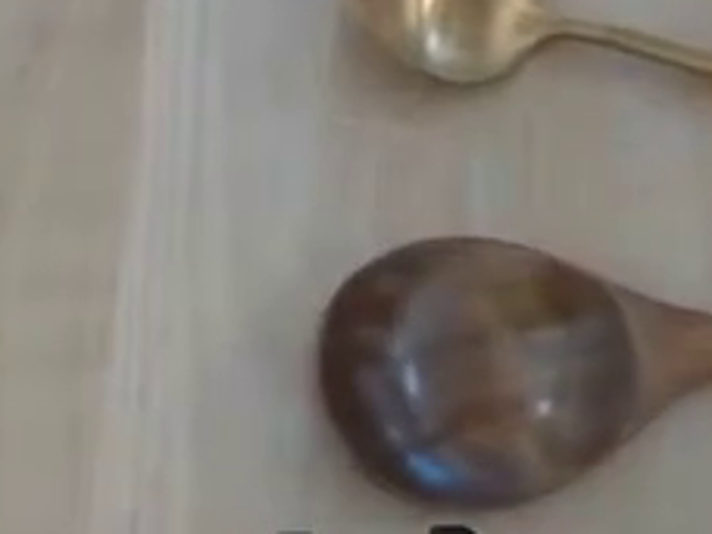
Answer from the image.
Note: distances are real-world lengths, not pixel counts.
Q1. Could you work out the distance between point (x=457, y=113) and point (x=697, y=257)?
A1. Approximately 6.5 centimetres.

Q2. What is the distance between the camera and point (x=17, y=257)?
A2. Approximately 23.3 centimetres.

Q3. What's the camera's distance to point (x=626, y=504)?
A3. Approximately 22.3 centimetres.

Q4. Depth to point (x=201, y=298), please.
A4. Approximately 23.2 centimetres.

